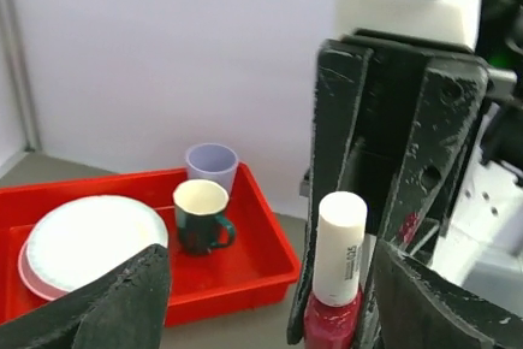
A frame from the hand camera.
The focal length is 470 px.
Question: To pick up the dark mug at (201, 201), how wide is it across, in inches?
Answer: 3.2 inches

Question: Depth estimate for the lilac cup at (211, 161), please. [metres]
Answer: 0.834 metres

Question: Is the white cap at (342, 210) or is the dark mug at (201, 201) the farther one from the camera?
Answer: the dark mug

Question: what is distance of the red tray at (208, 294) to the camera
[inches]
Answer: 25.6 inches

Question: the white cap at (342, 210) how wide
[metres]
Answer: 0.014 metres

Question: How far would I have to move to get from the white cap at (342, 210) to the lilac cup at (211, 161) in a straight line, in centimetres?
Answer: 70.5 centimetres

